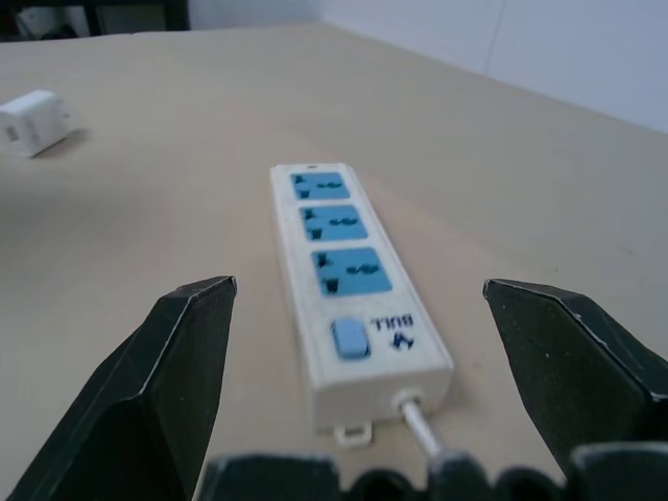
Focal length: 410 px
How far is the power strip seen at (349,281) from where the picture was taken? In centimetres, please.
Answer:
18.8 cm.
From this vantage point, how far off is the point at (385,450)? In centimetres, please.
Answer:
16.6 cm.
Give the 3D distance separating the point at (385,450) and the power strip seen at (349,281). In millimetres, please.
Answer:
72 mm.
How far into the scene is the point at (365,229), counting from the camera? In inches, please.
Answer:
8.8 in.
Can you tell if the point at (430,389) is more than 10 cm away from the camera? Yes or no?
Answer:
Yes.
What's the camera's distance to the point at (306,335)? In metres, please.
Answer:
0.162 m.
